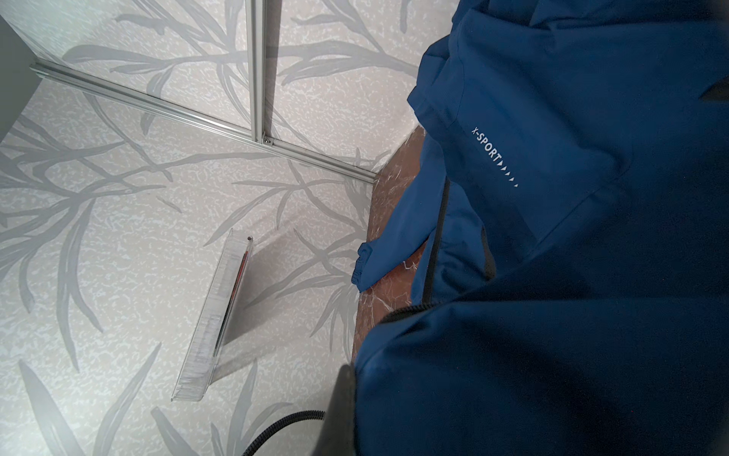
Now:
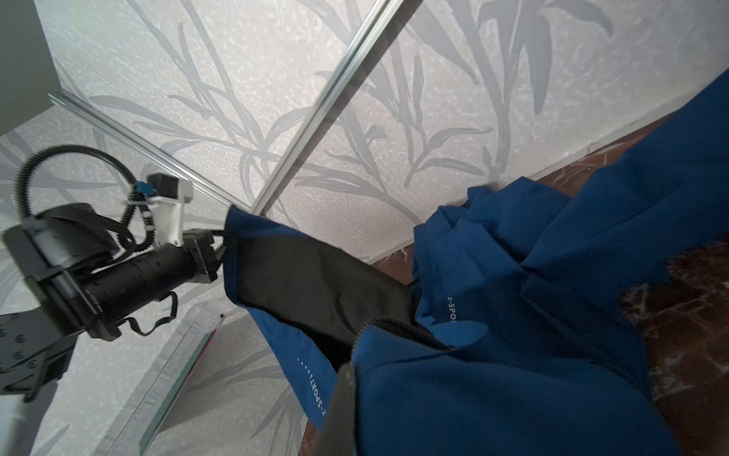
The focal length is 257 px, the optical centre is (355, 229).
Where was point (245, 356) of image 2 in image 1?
[288, 272]
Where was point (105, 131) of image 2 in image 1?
[94, 91]
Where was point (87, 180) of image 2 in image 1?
[98, 145]
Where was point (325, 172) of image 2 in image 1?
[305, 52]
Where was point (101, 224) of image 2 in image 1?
moved
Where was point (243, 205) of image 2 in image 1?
[245, 130]
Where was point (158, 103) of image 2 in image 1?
[114, 35]
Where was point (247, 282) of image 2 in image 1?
moved
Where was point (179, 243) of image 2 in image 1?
moved
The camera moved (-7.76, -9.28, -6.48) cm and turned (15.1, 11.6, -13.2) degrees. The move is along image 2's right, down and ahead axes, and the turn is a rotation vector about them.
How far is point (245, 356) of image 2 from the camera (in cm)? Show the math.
In image 1: (288, 272)
Lens distortion: small, but non-square pixels can throw off triangulation
Estimated depth ≈ 72.1 cm
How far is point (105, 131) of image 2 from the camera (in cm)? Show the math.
In image 1: (94, 91)
Lens distortion: small, but non-square pixels can throw off triangulation
Estimated depth ≈ 70.5 cm
